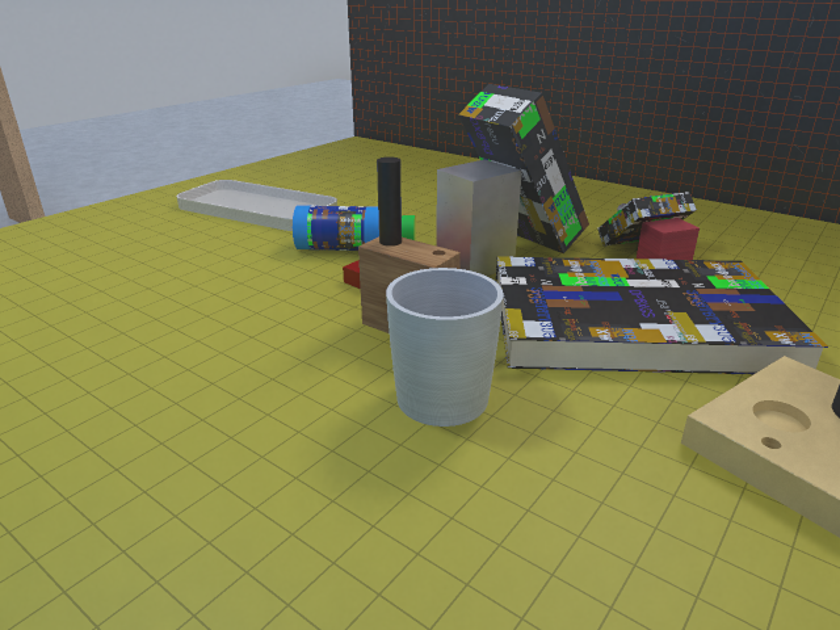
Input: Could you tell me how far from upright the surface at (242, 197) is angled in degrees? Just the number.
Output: 88
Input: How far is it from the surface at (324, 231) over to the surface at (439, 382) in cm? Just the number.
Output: 30.2
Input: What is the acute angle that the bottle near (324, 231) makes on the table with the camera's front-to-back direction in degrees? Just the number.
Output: 87
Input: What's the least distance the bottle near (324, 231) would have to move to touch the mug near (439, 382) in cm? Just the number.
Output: 20.2
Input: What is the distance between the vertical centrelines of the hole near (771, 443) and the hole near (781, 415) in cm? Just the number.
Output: 3.1
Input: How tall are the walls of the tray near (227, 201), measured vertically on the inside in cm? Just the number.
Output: 1.3
